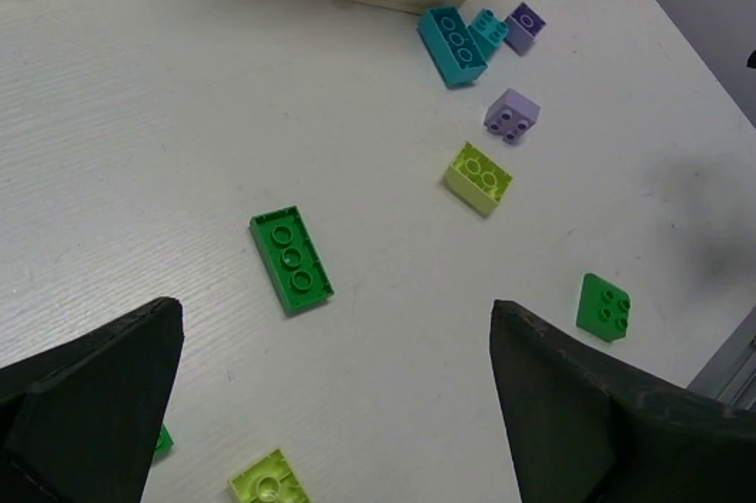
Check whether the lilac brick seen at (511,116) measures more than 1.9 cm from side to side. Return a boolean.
True
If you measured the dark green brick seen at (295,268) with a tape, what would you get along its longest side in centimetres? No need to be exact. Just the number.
7
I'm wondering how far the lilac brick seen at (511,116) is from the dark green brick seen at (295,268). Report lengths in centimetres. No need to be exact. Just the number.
23
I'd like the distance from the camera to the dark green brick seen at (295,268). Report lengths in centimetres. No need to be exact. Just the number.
35
